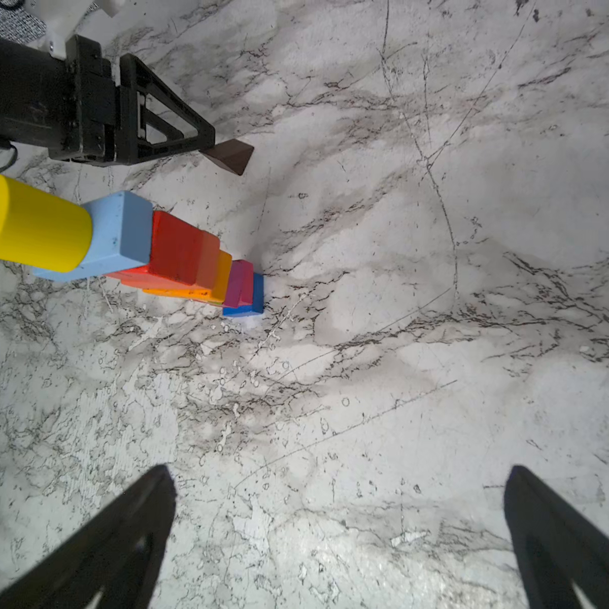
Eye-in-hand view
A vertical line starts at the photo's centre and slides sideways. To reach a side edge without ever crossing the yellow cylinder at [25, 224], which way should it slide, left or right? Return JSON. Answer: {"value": "right"}
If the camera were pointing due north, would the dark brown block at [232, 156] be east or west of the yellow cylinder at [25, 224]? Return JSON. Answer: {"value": "east"}
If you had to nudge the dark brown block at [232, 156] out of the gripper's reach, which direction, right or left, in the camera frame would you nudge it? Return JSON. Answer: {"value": "left"}
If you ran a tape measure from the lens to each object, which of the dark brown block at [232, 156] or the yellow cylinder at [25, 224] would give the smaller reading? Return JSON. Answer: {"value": "the yellow cylinder"}
